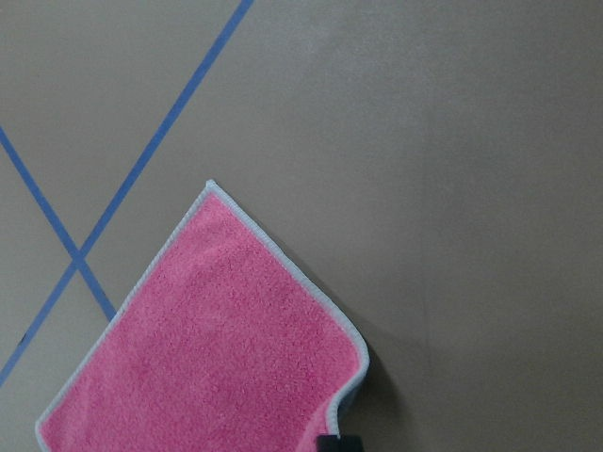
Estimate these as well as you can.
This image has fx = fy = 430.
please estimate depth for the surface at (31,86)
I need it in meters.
It's about 0.429 m away.
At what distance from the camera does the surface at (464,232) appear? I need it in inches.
8.5 in or so.
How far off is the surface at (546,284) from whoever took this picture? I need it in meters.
Approximately 0.196 m.
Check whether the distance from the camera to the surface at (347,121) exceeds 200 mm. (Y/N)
Y
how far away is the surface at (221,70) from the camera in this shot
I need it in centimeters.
I'd estimate 31.0 cm.
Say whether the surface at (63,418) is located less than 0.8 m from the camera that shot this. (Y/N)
Y
